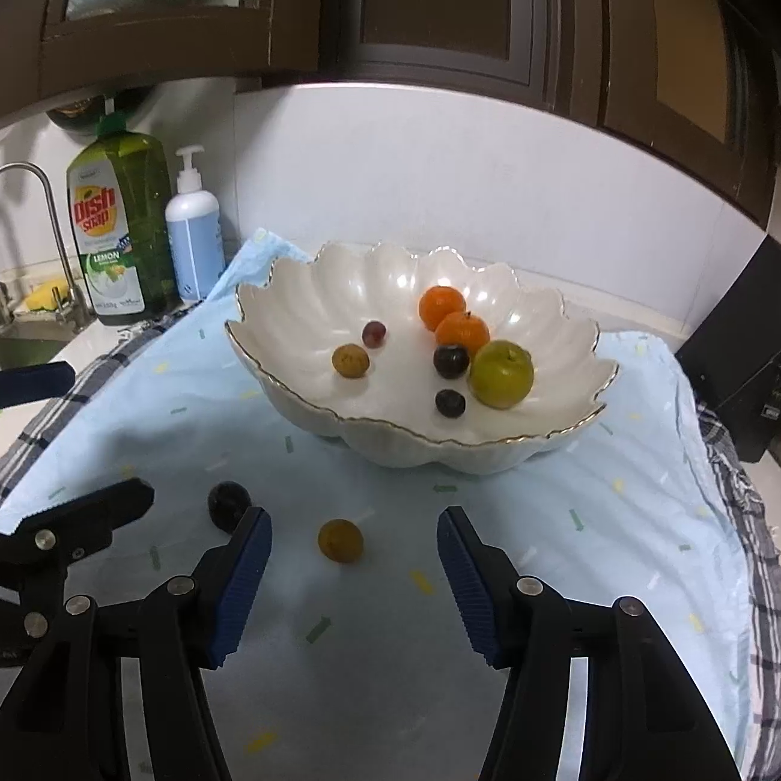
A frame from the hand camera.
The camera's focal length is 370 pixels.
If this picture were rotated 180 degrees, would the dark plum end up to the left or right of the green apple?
right
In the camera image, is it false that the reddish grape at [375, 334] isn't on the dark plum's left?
no
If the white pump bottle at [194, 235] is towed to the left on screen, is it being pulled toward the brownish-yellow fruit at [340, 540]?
no
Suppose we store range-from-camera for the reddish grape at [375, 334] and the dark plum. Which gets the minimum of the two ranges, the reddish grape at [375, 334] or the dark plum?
the dark plum
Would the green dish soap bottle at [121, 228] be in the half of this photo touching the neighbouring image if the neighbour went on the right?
no
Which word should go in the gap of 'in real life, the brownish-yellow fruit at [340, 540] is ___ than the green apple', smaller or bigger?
smaller
